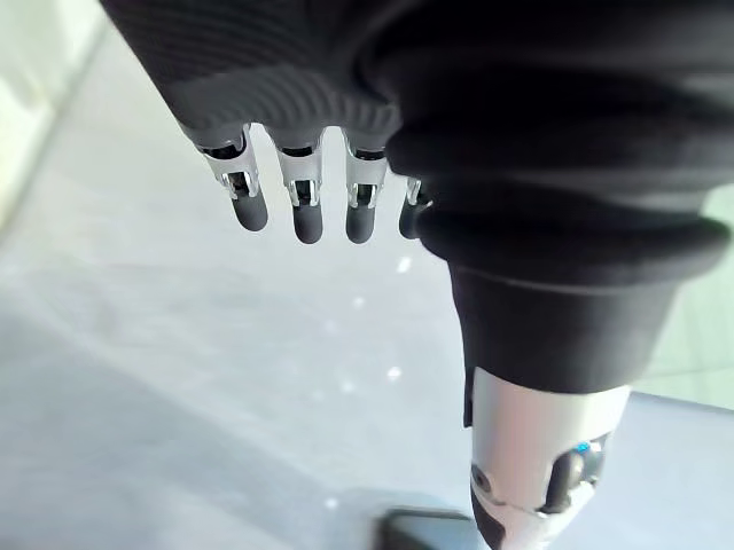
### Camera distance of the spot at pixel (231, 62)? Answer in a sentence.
From where the picture was taken, the spot at pixel (231, 62) is about 2.4 in away.

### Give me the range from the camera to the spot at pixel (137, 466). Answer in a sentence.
The camera is separated from the spot at pixel (137, 466) by 4.8 in.

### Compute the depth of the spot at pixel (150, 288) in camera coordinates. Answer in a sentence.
The scene depth at the spot at pixel (150, 288) is 5.5 in.

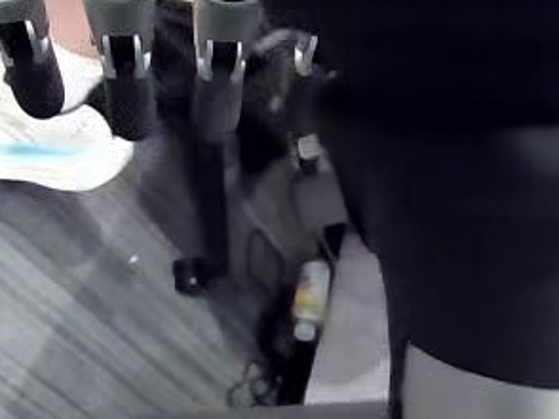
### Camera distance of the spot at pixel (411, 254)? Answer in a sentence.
From where the picture was taken, the spot at pixel (411, 254) is about 2.3 in away.

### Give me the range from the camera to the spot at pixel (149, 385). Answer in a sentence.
The camera is separated from the spot at pixel (149, 385) by 30.8 in.

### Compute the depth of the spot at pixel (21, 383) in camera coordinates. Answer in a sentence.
The scene depth at the spot at pixel (21, 383) is 25.4 in.

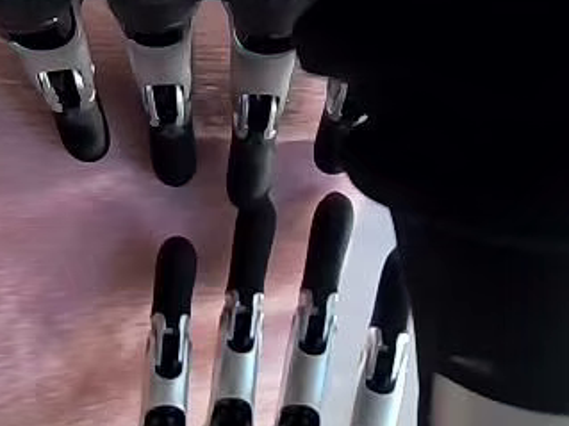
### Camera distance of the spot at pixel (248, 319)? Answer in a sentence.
From where the picture was taken, the spot at pixel (248, 319) is about 7.3 in away.

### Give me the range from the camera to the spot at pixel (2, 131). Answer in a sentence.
The camera is separated from the spot at pixel (2, 131) by 6.5 in.

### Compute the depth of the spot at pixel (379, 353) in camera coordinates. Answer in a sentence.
The scene depth at the spot at pixel (379, 353) is 7.1 in.

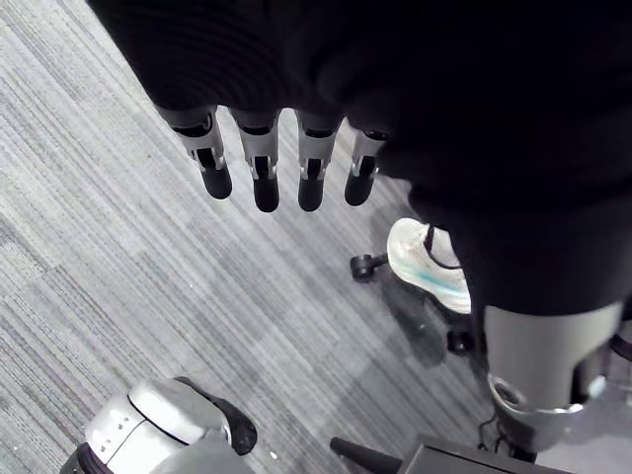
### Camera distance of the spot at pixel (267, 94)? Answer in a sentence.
From where the picture was taken, the spot at pixel (267, 94) is about 2.8 in away.

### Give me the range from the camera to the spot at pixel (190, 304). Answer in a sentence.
The camera is separated from the spot at pixel (190, 304) by 24.5 in.

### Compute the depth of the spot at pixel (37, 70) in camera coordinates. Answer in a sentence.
The scene depth at the spot at pixel (37, 70) is 24.3 in.

